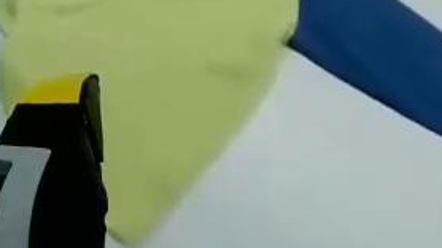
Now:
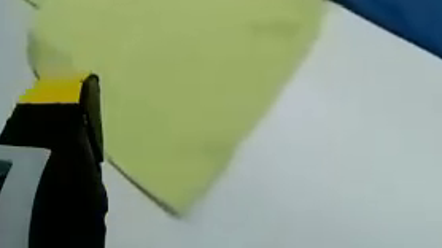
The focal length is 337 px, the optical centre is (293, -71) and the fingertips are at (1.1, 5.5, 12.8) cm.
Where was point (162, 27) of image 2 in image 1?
[122, 65]
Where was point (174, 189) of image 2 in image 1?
[127, 223]
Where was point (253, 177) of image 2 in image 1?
[207, 213]
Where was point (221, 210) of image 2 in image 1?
[173, 244]
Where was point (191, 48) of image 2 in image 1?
[148, 88]
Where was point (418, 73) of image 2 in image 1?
[376, 125]
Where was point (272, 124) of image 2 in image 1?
[225, 167]
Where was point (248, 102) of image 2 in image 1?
[200, 145]
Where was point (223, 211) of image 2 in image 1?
[175, 245]
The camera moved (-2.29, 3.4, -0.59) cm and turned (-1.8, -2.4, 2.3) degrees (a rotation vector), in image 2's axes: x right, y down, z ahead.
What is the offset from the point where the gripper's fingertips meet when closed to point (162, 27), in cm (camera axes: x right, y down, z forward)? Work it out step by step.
Match in image 1: (122, 65)
Lens distortion: too large to triangulate
Depth by eye ≈ 27.7 cm
Right of the camera ≈ -11.7 cm
Down from the camera ≈ 8.8 cm
From the fingertips = (right, down, depth) - fingertips = (-11.7, 8.8, 27.7) - (1.1, 5.5, 12.8) = (-12.8, 3.3, 14.9) cm
Between the fingers? no
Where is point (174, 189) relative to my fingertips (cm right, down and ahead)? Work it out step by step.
Match in image 1: (127, 223)
Lens distortion: too large to triangulate
Depth by eye ≈ 16.0 cm
Right of the camera ≈ -7.7 cm
Down from the camera ≈ 16.9 cm
From the fingertips = (right, down, depth) - fingertips = (-7.7, 16.9, 16.0) - (1.1, 5.5, 12.8) = (-8.8, 11.4, 3.2) cm
Between the fingers? no
